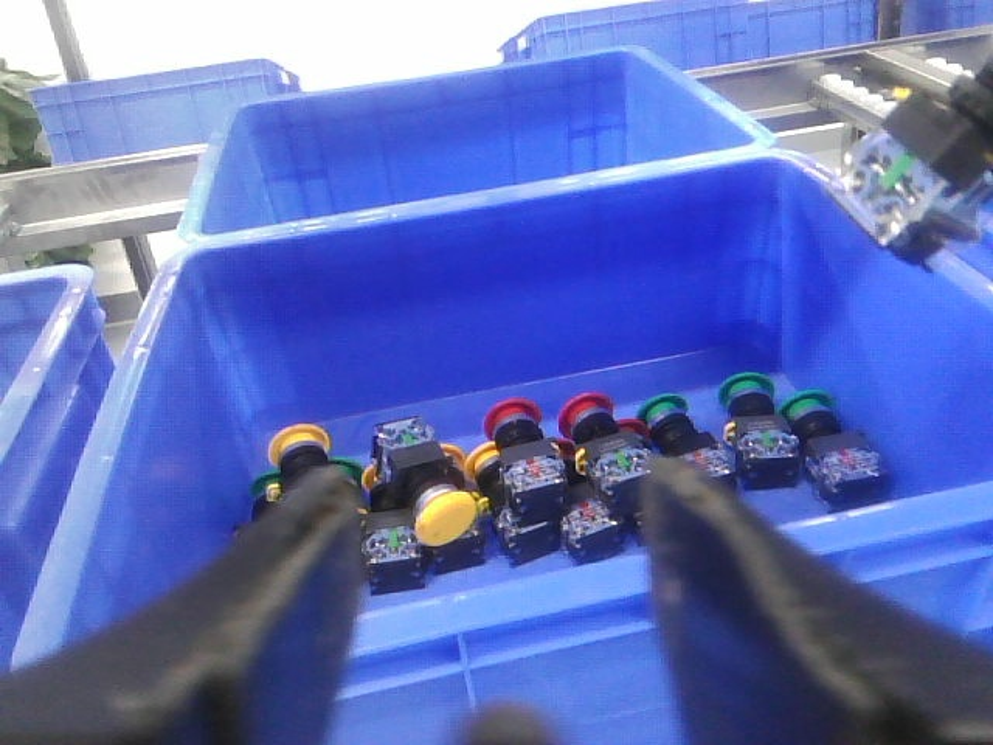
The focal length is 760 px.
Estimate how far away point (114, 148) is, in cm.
144.3
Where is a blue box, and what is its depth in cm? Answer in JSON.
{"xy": [477, 132], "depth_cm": 80.8}
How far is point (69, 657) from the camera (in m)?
0.066
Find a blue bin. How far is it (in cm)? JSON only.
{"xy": [56, 365], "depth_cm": 40.7}
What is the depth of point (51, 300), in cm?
48.3
